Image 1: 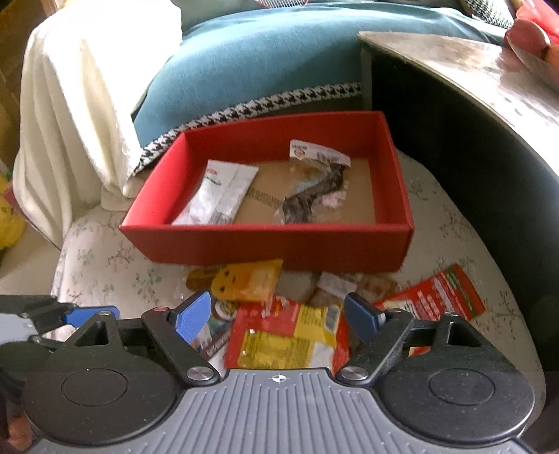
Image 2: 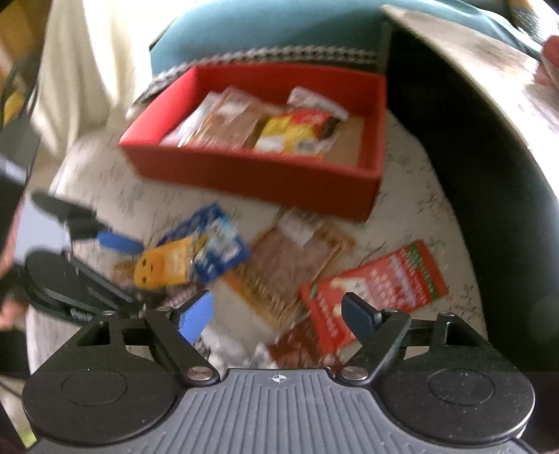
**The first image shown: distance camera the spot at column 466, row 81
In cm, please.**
17.7 cm from the camera.

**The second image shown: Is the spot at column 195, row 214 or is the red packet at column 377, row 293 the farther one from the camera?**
That's the spot at column 195, row 214.

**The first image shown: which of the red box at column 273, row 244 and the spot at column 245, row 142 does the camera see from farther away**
The spot at column 245, row 142 lies farther out.

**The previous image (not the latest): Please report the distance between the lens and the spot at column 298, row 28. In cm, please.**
29.7 cm or so.

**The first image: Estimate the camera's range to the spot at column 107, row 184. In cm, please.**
32.6 cm.

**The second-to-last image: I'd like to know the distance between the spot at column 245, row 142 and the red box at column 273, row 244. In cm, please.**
I'd say 18.5 cm.

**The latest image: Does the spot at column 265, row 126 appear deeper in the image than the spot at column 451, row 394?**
yes

